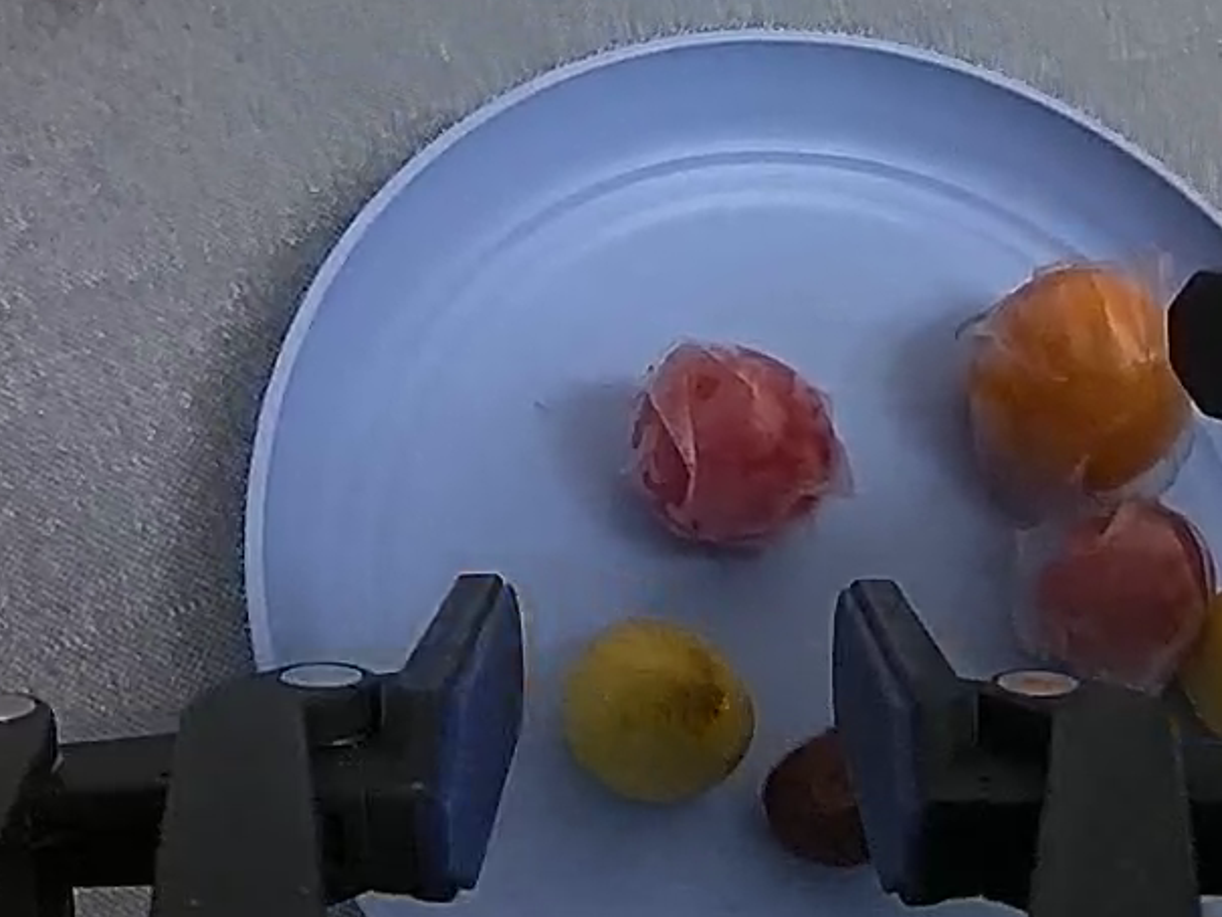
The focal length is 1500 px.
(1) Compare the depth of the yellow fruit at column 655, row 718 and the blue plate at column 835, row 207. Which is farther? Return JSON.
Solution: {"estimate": "blue plate"}
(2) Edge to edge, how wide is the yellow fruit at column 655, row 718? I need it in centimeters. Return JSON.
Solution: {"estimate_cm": 2.8}
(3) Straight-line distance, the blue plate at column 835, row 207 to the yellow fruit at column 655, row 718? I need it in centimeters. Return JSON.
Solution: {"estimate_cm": 11.1}
